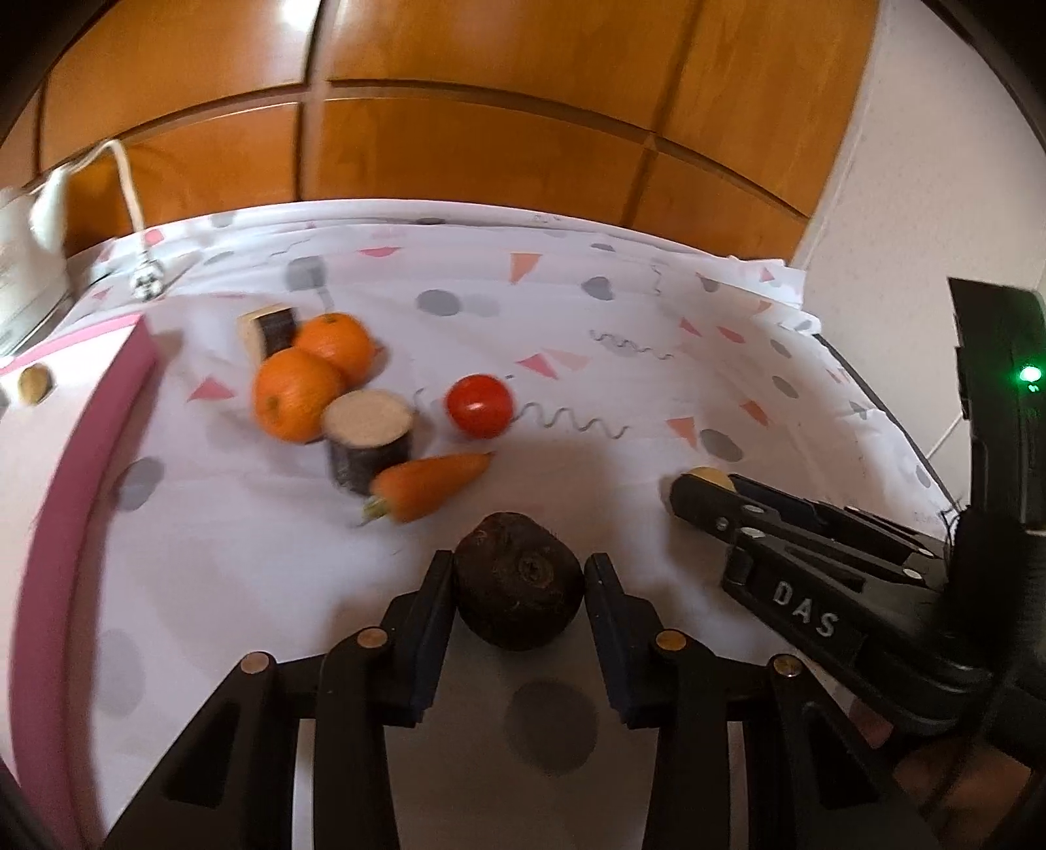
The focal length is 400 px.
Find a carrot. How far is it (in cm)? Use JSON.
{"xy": [408, 491], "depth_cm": 13.2}
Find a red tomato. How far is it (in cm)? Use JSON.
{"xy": [477, 403], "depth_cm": 17.0}
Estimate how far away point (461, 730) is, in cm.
9.5
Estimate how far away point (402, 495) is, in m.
0.13
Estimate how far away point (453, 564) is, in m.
0.11
